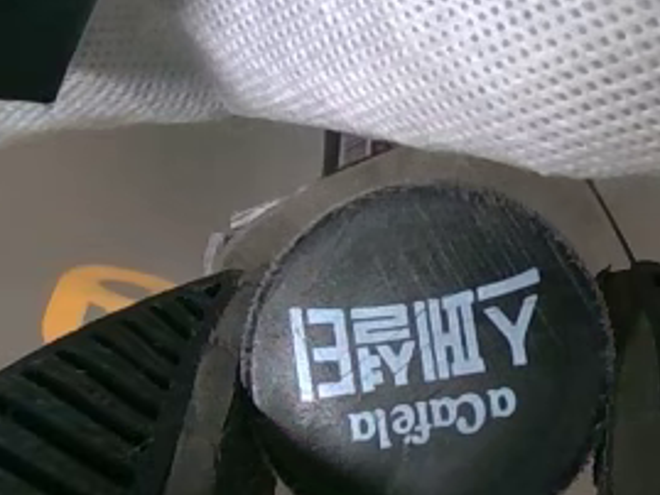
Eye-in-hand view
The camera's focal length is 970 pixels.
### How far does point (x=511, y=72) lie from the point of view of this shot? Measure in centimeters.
Roughly 8.0 centimeters from the viewpoint.

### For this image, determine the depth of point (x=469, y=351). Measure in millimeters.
The depth is 94 millimeters.

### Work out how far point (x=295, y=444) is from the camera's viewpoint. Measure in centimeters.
I'd say 9.8 centimeters.

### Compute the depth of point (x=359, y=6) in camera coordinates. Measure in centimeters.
The camera is 8.9 centimeters from point (x=359, y=6).

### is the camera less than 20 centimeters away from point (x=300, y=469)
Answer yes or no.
yes

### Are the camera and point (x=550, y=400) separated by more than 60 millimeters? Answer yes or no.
yes

